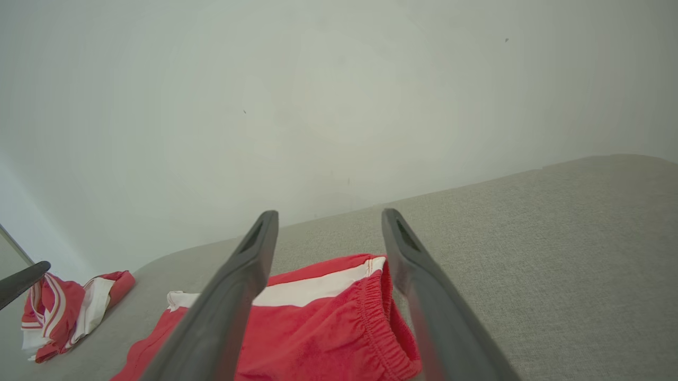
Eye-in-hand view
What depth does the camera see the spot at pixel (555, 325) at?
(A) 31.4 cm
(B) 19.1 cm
(B) 19.1 cm
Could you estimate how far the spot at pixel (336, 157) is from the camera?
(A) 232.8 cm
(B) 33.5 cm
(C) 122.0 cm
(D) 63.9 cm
(D) 63.9 cm
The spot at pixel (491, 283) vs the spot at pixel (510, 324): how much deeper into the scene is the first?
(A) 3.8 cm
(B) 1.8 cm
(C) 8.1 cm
(A) 3.8 cm
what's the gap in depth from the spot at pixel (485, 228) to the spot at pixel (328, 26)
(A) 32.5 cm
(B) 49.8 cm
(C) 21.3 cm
(C) 21.3 cm
